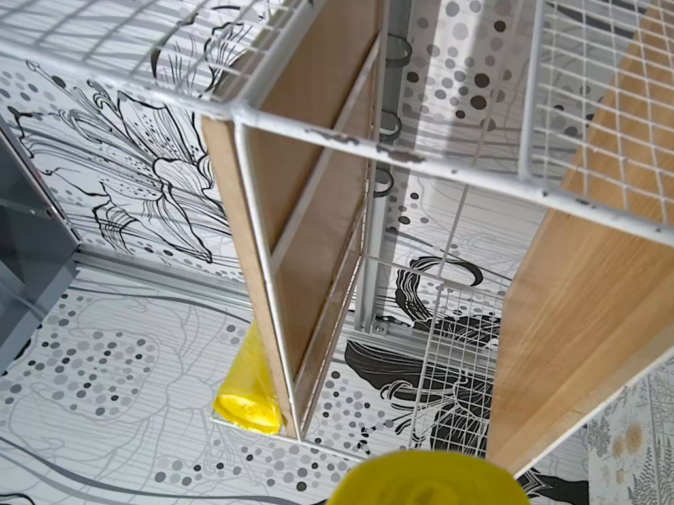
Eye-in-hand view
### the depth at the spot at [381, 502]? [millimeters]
approx. 74 millimeters

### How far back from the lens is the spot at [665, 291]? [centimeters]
approx. 14.1 centimeters

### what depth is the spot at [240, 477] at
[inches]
approx. 26.7 inches

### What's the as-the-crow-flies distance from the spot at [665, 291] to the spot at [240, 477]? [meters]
approx. 0.673 meters

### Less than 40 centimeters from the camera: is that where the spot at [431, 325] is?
no

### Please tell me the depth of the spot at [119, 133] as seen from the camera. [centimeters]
approx. 65.6 centimeters

